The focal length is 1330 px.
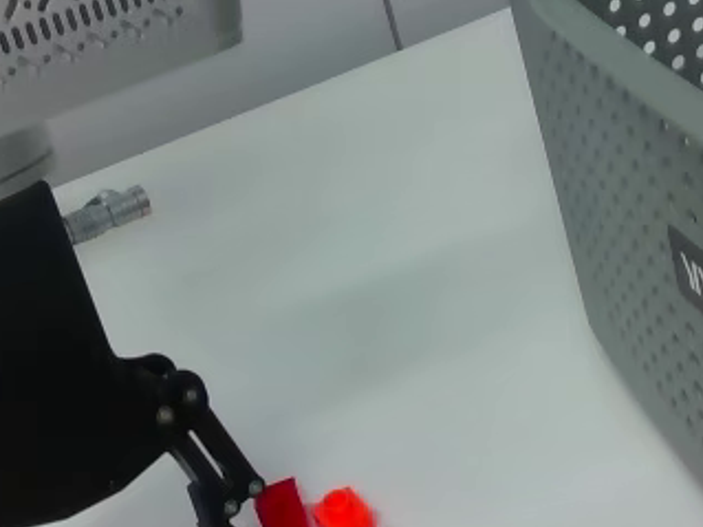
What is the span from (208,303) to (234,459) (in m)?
0.18

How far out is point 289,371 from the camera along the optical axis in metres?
0.53

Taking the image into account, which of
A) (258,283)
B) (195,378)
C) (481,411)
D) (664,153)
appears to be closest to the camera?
(664,153)

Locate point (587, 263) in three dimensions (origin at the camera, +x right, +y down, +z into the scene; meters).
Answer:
(0.076, 0.000, 0.431)

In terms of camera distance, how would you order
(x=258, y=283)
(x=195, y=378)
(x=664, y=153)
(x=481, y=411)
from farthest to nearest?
(x=258, y=283)
(x=481, y=411)
(x=195, y=378)
(x=664, y=153)

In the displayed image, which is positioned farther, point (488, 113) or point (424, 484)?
point (488, 113)

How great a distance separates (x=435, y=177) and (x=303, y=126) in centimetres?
11.1

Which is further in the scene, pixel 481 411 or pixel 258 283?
pixel 258 283

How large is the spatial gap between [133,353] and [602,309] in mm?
221

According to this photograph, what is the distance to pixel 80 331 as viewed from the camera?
1.168 ft

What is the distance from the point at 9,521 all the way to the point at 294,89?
1.523 feet

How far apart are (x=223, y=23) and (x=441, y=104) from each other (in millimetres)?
359

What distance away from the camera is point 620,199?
0.36 metres

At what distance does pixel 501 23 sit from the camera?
0.73m

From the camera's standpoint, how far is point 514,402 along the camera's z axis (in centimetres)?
47.1

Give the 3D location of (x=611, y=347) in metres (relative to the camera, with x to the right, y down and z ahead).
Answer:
(0.087, 0.028, 0.446)

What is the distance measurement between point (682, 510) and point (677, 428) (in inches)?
1.13

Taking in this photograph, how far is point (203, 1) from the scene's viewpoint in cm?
32.0

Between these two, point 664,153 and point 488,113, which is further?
point 488,113

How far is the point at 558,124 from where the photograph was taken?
40.0cm

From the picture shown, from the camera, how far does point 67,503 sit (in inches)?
14.46

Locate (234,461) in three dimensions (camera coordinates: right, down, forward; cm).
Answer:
(-3.7, 6.2, 41.5)

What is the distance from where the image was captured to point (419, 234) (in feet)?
1.90
